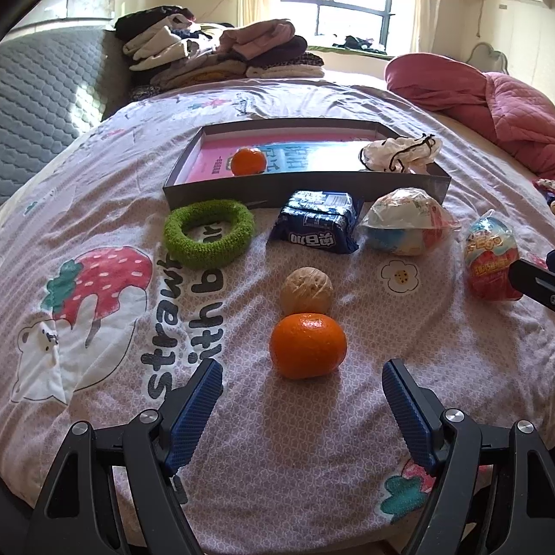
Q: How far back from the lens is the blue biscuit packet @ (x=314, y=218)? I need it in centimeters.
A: 18.0 centimeters
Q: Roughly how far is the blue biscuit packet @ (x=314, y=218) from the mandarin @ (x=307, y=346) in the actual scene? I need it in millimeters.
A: 94 millimeters
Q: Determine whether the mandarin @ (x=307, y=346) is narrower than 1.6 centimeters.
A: No
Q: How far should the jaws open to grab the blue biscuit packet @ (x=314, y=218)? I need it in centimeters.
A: 5.6 centimeters
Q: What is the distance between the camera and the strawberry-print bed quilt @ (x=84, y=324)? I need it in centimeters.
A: 14.6 centimeters
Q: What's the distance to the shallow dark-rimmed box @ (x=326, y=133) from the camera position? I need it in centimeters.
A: 38.2 centimeters
